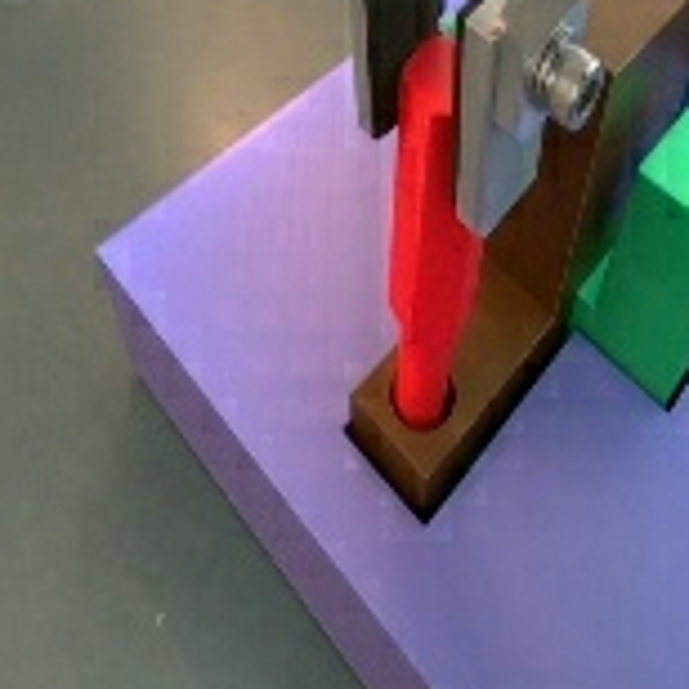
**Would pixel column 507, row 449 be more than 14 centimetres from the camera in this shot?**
Yes

